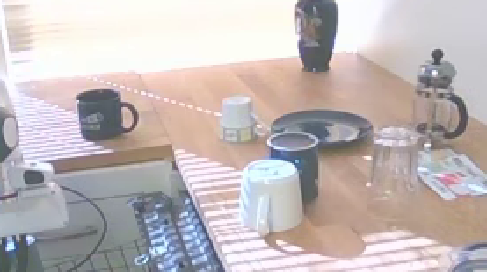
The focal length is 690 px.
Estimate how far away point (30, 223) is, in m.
1.11
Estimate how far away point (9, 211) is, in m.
1.10
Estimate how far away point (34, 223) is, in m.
1.11
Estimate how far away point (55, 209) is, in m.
1.11
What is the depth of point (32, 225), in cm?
111.1
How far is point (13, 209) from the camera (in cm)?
110.2
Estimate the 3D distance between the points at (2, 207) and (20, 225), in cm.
4.0
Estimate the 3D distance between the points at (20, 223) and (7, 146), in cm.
17.0
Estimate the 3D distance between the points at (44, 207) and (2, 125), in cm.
18.4
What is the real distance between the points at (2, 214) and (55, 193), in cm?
9.1
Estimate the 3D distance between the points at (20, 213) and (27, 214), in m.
0.01
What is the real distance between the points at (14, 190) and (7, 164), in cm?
4.9
